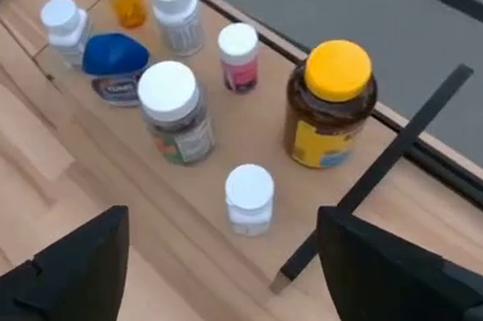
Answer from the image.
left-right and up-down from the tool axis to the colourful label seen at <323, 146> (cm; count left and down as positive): (-10.8, 7.3)
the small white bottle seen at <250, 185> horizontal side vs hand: right
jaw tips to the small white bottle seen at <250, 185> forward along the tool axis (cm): 21.8
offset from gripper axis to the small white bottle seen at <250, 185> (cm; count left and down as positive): (-4.0, 9.4)
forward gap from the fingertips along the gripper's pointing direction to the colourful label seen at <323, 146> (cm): 25.3
